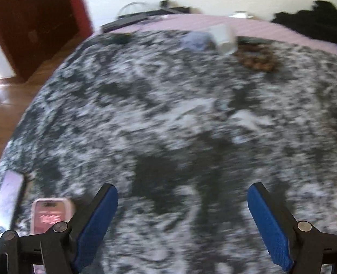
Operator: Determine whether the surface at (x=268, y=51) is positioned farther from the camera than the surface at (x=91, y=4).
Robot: no
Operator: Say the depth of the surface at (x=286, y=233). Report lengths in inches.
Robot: about 2.5 in
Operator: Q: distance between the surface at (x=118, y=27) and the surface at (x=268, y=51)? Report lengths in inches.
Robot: about 18.3 in
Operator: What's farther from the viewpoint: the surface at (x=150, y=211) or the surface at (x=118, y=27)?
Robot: the surface at (x=118, y=27)
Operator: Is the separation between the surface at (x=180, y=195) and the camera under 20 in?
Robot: yes
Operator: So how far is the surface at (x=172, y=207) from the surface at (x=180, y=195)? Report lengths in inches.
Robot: about 0.7 in
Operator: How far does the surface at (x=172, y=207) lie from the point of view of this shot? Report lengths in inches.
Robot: about 8.8 in
